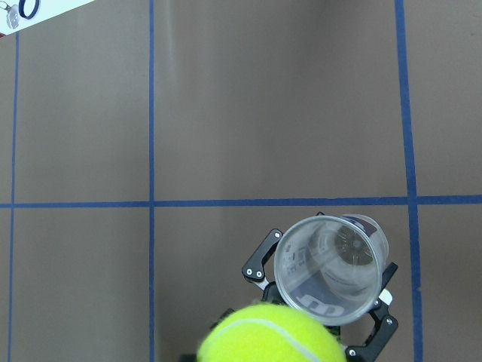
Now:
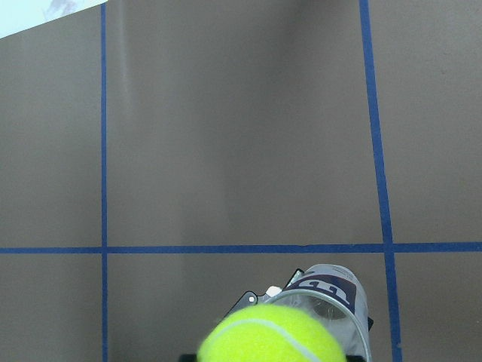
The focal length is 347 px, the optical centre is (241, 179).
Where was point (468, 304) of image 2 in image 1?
out of view
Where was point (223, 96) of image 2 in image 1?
[261, 63]
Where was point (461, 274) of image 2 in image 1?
[481, 224]
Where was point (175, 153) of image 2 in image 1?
[216, 116]
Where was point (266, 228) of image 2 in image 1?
[298, 183]
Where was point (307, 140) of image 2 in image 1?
[339, 102]
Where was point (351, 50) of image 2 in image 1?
[384, 16]
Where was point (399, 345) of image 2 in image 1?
[419, 289]
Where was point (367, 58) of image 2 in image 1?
[400, 22]
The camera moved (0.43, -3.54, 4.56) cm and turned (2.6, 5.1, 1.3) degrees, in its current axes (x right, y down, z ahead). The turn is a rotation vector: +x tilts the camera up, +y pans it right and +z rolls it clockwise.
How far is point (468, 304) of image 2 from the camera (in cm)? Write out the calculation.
In image 1: out of view, so can't triangulate
Depth by eye ~ 35.3 cm
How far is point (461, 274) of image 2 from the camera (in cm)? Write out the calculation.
In image 1: (481, 224)
Lens distortion: small
With the camera's turn undone = (481, 224) rotated by (-2.6, -5.1, -1.3) degrees = (440, 232)
Shift in y = 232 - 274 = -42 px
Pixels from centre = 232 - 179 = 53 px
Depth = (focal length * move down - pixels from centre * move ahead) / shift = (347 * (-3.54) - 53 * 4.56) / (-42) = (-1228.38 - 241.68) / (-42) = -1470.06 / (-42) = 35.0 cm
